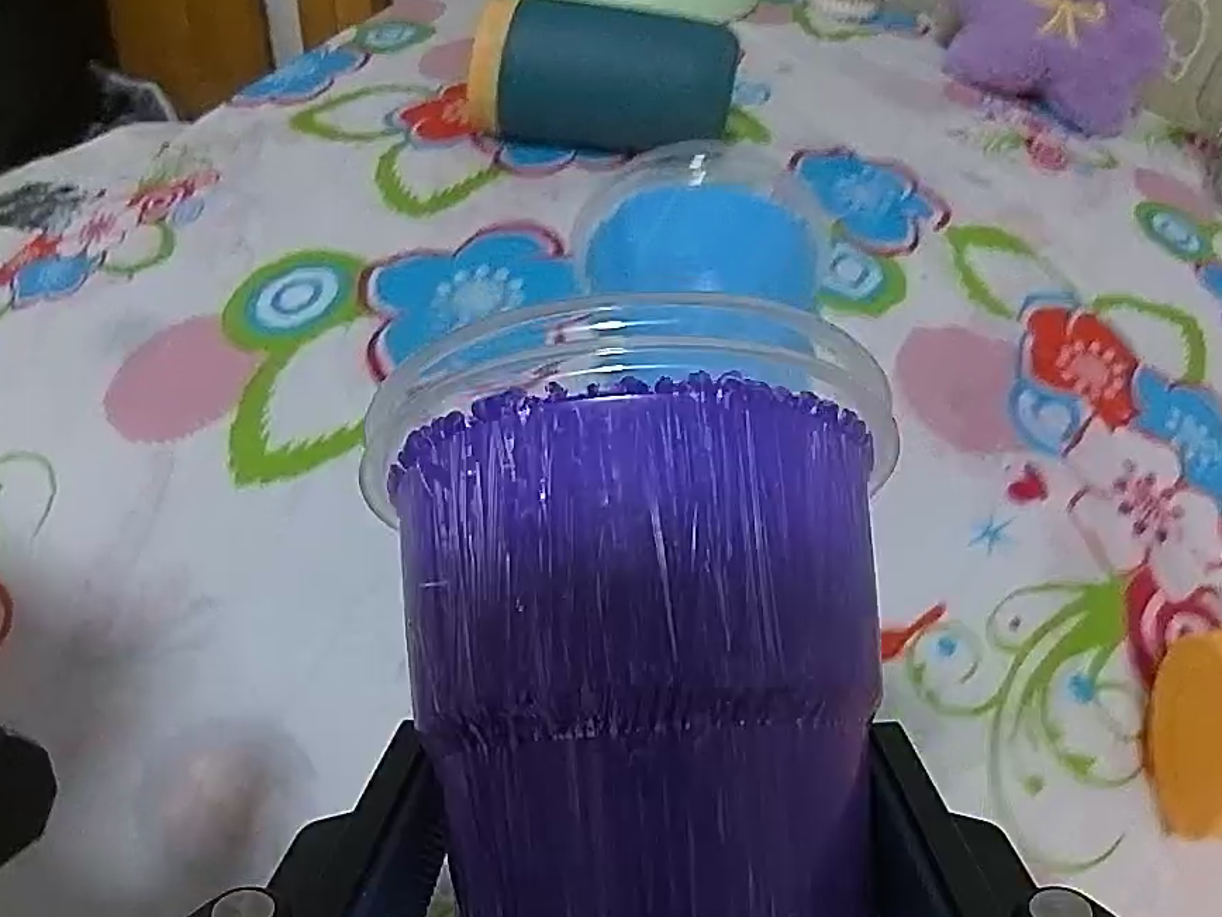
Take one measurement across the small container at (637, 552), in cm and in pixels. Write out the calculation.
Physical size ≈ 5.5 cm
Edges: (410, 668), (879, 668)
Apparent size = 879 - 410 = 469 px
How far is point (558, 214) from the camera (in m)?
0.325
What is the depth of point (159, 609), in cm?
20.7
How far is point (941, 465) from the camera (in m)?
0.260
